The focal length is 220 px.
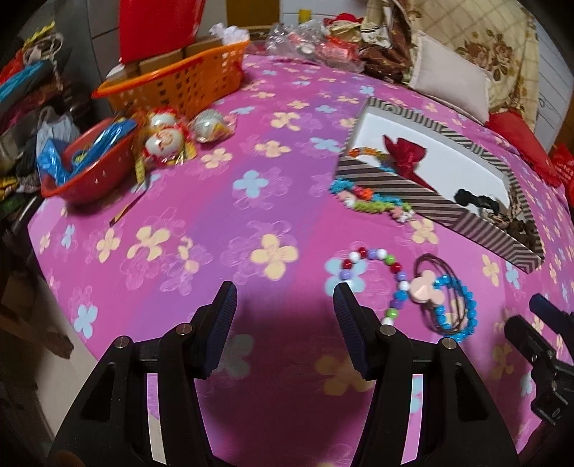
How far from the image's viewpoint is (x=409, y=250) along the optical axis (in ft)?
0.617

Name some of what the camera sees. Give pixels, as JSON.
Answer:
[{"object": "multicolour bead bracelet", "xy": [373, 280]}]

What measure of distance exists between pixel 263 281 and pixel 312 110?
32.0 cm

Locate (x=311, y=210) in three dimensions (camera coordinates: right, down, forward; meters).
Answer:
(0.027, -0.024, 0.214)

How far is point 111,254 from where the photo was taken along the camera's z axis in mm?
181

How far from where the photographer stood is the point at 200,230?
0.655 ft

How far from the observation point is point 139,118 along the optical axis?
0.214 m

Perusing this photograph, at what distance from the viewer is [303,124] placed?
1.000 feet

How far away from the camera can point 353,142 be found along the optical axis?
266mm

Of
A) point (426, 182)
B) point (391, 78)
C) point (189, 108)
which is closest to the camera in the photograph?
point (426, 182)

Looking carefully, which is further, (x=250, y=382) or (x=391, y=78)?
(x=391, y=78)

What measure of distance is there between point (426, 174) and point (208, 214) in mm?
283

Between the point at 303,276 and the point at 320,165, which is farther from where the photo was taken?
the point at 320,165

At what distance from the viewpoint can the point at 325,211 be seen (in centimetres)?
21.3

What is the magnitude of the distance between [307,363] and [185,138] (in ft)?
0.958

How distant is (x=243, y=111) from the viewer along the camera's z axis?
340mm

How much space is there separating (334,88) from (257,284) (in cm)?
49.4

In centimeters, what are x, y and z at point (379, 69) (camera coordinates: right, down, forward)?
(37.8, -65.3, 63.3)
